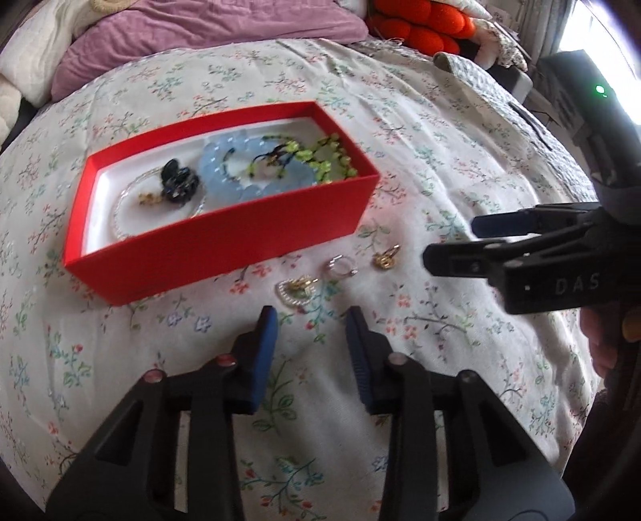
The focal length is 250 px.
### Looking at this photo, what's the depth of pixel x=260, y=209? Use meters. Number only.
0.112

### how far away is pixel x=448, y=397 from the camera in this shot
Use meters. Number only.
0.062

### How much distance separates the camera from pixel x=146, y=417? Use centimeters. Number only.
4.7

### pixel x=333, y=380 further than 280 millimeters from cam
Nope

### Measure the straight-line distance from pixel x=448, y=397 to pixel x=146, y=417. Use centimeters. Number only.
9.5

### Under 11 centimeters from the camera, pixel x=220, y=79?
Nope

